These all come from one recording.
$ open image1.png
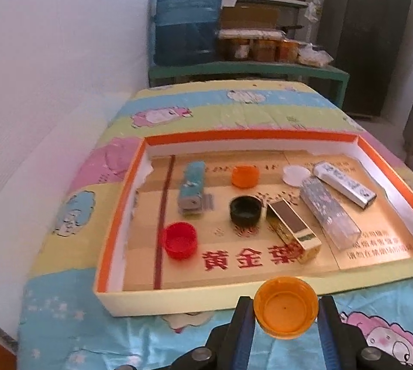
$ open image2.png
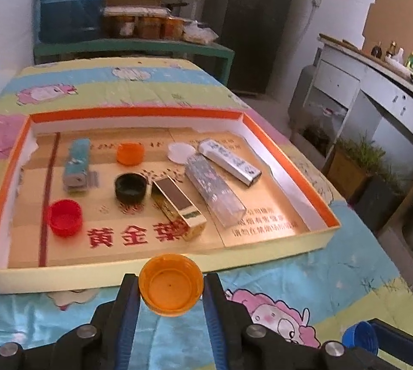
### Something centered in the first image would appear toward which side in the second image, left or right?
left

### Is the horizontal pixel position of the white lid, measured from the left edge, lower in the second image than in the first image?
yes

